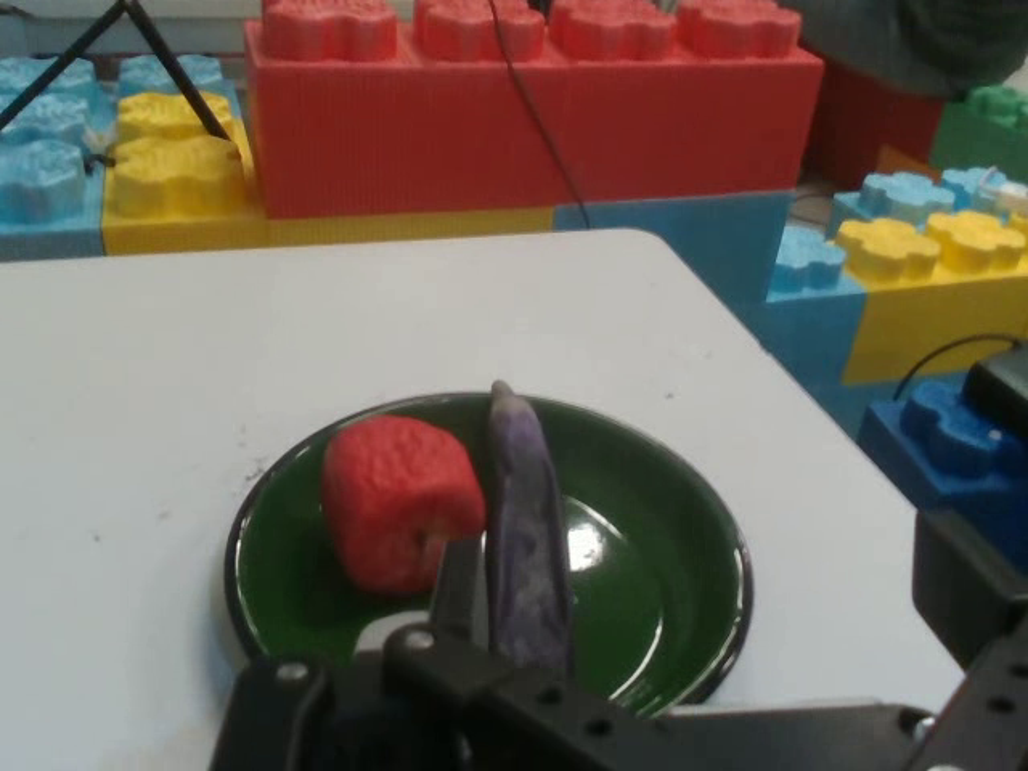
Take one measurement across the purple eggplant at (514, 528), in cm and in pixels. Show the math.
True size ≈ 3.3 cm
Opposite edges: (487, 530), (564, 526)
Size in pixels = sqrt((564 - 487)^2 + (530 - 526)^2) = 77 px
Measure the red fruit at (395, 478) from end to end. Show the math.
True size ≈ 7.9 cm
Opposite edges: (377, 416), (428, 588)
Size in pixels = sqrt((428 - 377)^2 + (588 - 416)^2) = 179 px
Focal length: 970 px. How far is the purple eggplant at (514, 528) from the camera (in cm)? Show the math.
Depth = focal length * true size / size in pixels = 970 * 3.3 / 77 = 41.6 cm
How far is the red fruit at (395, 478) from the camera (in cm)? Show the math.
Depth = focal length * true size / size in pixels = 970 * 7.9 / 179 = 42.8 cm
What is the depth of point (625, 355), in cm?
61.7
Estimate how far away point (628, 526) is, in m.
0.469
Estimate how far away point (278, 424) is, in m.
0.527
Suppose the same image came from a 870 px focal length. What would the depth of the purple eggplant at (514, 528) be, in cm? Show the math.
Depth = focal length * true size / size in pixels = 870 * 3.3 / 77 = 37.3 cm
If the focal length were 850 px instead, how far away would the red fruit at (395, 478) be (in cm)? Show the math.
Depth = focal length * true size / size in pixels = 850 * 7.9 / 179 = 37.5 cm
